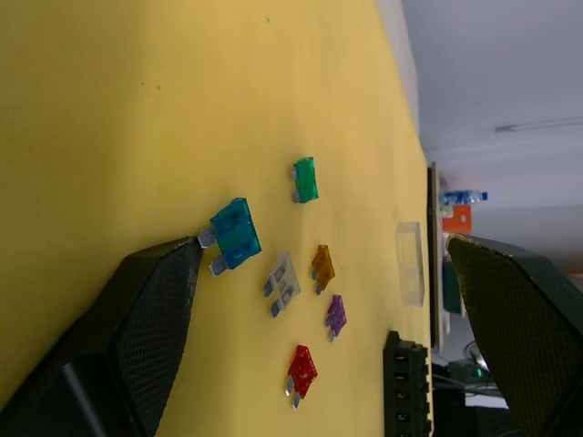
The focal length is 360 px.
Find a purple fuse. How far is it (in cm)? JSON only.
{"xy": [337, 316], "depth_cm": 19.2}
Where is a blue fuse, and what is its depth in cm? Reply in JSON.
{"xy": [231, 228], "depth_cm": 10.7}
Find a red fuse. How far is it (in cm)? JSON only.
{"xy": [302, 372], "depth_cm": 14.7}
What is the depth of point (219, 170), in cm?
10.8
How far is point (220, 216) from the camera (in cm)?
10.5
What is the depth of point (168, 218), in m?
0.089
